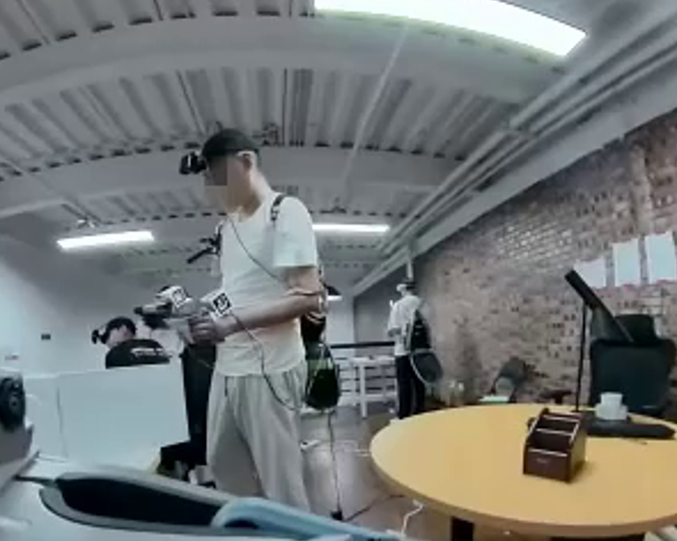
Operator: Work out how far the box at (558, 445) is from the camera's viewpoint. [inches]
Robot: The depth is 22.6 in.
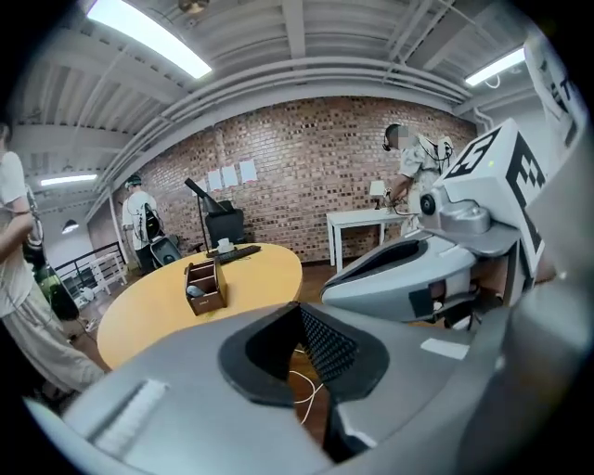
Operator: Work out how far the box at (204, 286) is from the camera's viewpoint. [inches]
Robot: The depth is 15.1 in.
